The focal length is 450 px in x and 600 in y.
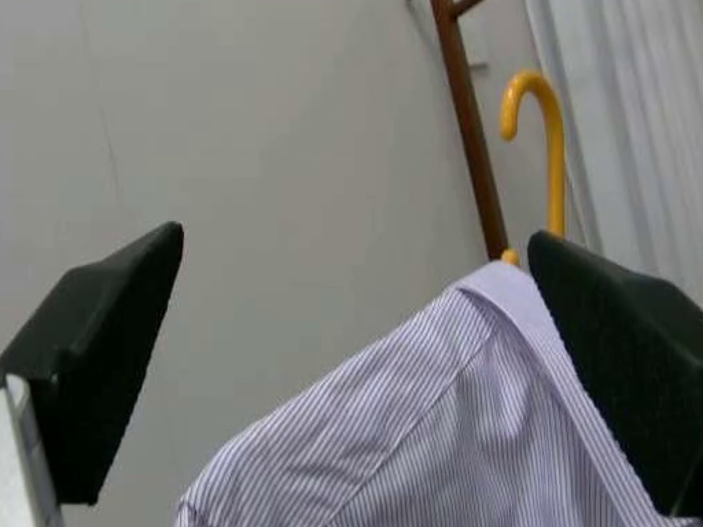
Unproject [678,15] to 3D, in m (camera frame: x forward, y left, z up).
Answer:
(1.290, -0.913, 0.521)

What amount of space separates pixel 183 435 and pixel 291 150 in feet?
1.378

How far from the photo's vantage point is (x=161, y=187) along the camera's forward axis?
692 millimetres

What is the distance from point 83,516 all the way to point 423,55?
36.77 inches

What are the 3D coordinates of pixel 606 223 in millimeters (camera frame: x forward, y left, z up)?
(1368, -752, 91)

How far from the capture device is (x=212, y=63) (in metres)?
0.750

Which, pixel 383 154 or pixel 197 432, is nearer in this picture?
pixel 197 432

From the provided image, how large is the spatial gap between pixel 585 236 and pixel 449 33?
0.744m

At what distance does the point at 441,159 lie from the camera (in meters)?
1.033

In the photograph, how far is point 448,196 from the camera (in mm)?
1031

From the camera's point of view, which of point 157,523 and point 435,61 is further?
point 435,61

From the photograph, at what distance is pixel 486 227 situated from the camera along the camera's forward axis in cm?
107.7

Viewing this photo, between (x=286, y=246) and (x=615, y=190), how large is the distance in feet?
3.392

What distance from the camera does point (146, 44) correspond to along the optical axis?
26.95 inches

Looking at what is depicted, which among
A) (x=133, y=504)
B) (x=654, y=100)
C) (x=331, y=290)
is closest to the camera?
(x=133, y=504)

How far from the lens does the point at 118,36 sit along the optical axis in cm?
66.3

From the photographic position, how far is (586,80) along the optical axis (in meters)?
1.277
